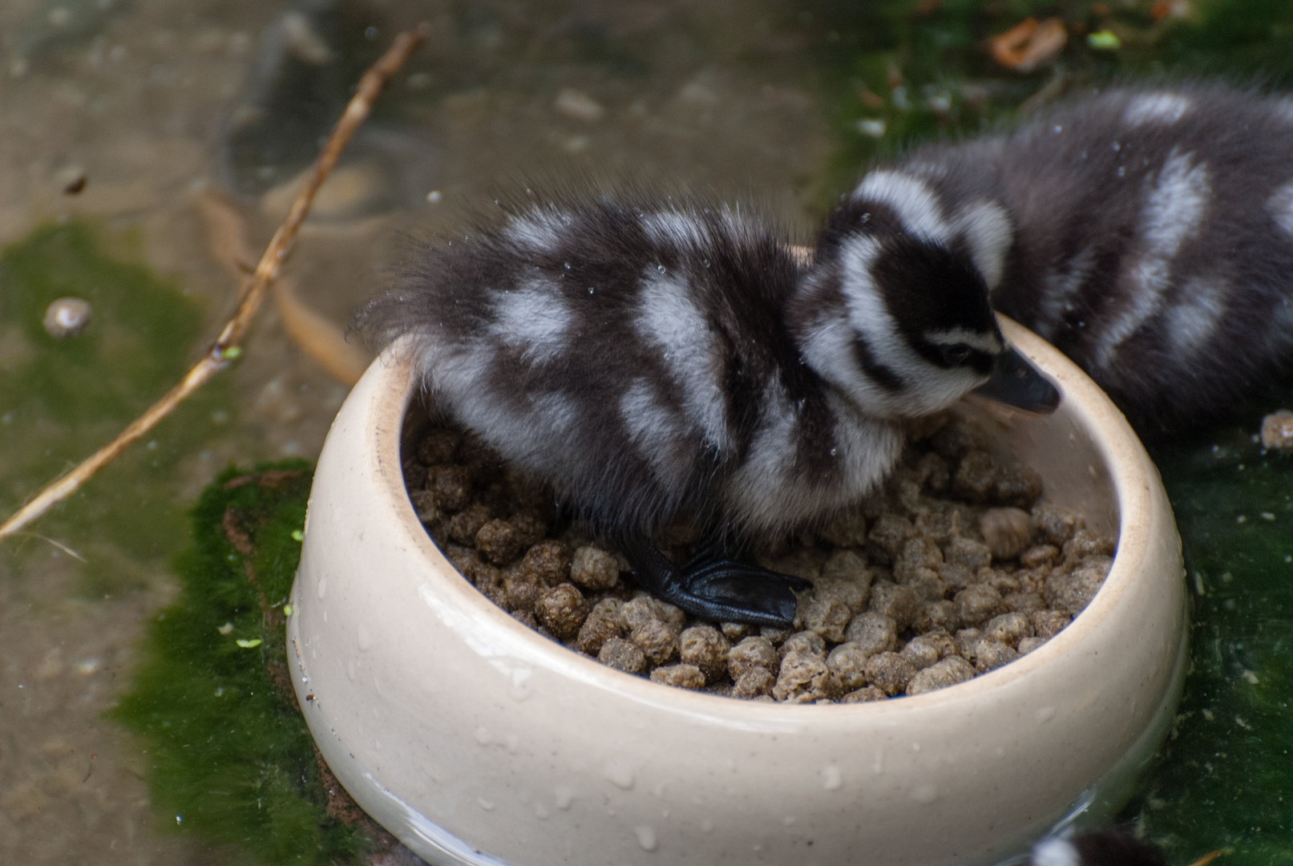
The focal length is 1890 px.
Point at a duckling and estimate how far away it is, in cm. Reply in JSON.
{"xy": [709, 361], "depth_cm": 28.8}
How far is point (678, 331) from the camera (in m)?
0.288
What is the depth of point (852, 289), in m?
0.293
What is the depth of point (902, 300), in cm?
29.0
